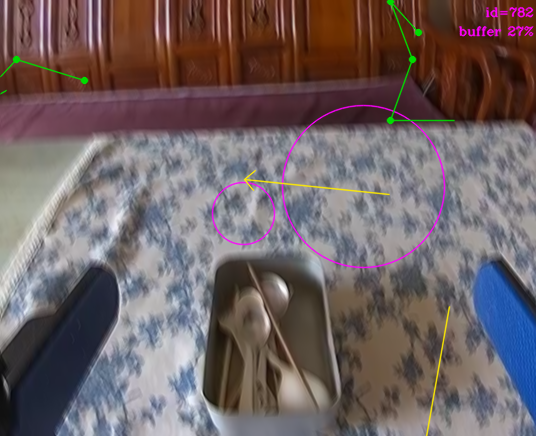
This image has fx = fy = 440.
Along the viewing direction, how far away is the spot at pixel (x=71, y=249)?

24.3 inches

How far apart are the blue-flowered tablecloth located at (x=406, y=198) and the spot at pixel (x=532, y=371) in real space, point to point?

25.2 inches

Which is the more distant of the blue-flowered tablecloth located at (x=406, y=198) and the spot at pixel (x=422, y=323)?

the blue-flowered tablecloth located at (x=406, y=198)

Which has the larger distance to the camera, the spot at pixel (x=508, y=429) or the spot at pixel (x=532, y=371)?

the spot at pixel (x=508, y=429)

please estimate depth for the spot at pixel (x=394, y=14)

54.3 inches

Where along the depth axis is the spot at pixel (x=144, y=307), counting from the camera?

20.8 inches

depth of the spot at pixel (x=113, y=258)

23.5 inches

